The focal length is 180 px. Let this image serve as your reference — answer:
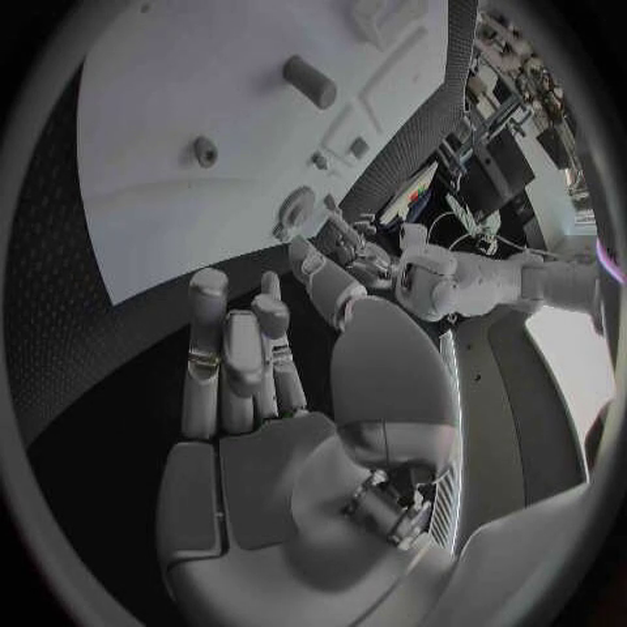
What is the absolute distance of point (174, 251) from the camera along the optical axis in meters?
0.14

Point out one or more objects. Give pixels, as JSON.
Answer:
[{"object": "board", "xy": [157, 92]}]

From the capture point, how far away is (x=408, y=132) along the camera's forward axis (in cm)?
25.3

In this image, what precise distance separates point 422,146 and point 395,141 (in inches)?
8.37

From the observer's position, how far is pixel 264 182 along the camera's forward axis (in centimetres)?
16.3

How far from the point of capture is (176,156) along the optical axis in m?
0.07

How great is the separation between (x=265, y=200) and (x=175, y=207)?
0.348ft

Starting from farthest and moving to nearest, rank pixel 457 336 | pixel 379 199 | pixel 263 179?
pixel 457 336 → pixel 379 199 → pixel 263 179

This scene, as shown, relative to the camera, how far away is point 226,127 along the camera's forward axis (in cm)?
8.2

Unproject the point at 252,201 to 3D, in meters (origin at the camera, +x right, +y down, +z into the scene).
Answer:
(-0.063, -0.099, 0.175)

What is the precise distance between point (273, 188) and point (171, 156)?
0.414ft

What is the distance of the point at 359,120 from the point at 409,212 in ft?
5.71

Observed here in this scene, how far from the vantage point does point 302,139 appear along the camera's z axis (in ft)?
0.48

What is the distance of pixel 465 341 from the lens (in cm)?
203.3

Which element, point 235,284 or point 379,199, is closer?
point 235,284

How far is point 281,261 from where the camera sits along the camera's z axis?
0.38 meters

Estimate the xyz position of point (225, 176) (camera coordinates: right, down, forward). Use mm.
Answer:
(-67, -87, 115)

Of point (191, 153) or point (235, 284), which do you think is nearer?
point (191, 153)
